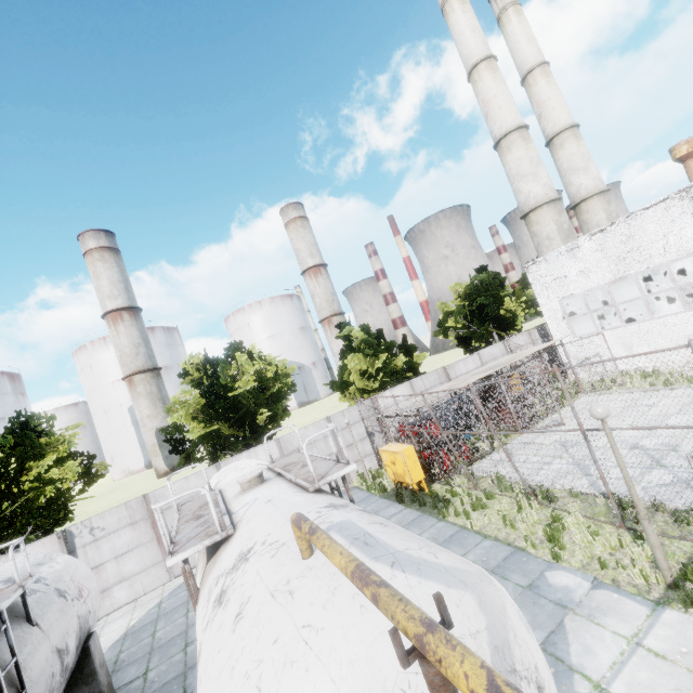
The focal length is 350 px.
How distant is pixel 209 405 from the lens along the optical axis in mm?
19344

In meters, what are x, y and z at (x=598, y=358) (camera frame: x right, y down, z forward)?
(14.45, 0.71, 19.89)

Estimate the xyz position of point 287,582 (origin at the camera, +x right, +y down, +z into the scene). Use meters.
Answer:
(-0.55, 2.19, 3.23)

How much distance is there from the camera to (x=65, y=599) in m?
8.01

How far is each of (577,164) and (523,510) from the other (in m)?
31.8

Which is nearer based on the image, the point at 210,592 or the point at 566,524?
the point at 210,592

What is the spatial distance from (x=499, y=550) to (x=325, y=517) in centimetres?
686

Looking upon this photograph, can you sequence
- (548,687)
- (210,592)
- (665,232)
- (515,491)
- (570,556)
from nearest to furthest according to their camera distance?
(548,687), (210,592), (570,556), (515,491), (665,232)

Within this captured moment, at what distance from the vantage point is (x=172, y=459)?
2159 inches

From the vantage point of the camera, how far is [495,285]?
28.1 m

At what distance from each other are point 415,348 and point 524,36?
29.8 m

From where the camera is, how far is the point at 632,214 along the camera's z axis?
16625 mm

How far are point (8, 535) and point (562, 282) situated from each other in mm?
29064

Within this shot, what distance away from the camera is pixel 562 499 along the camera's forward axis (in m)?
10.0

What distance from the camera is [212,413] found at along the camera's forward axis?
64.7 ft

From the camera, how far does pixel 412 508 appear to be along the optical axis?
13.0 metres

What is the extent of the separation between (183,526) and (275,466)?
275 centimetres

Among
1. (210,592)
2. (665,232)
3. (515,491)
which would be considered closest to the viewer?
(210,592)

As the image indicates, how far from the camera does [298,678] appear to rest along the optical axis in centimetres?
240

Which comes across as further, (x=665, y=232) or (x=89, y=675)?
(x=665, y=232)

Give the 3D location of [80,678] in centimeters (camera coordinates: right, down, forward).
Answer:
(-625, 780, 814)

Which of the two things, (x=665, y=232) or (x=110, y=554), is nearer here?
(x=110, y=554)

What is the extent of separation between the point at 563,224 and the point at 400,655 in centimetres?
3077
